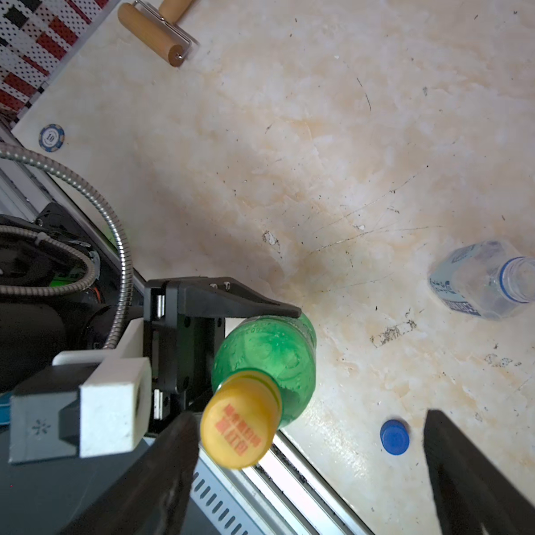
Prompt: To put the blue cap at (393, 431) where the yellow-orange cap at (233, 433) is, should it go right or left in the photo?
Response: Left

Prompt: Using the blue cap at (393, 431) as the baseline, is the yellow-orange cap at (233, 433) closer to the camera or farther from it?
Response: Closer

